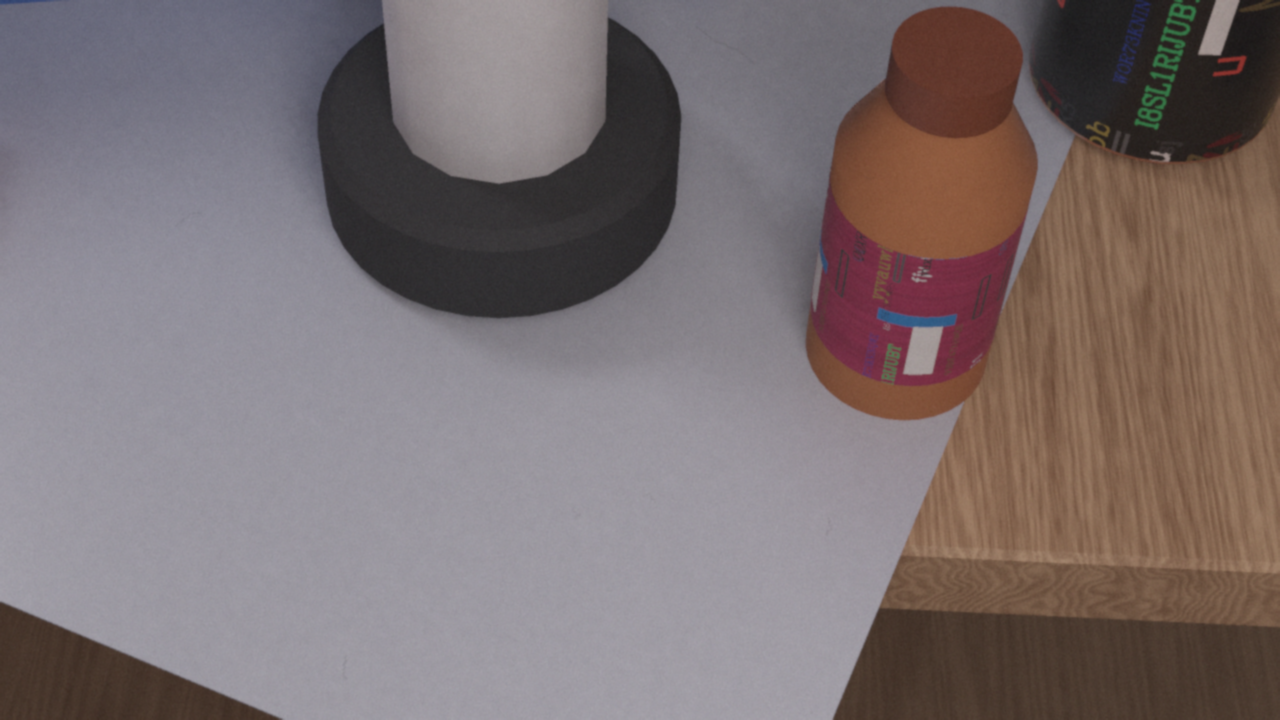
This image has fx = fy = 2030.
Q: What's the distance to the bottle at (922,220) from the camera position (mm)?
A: Depth: 474 mm.
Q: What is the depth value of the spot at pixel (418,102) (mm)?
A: 522 mm.
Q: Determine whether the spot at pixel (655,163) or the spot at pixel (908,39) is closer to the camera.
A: The spot at pixel (908,39) is nearer the lens.
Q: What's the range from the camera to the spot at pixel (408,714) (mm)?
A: Looks like 476 mm.
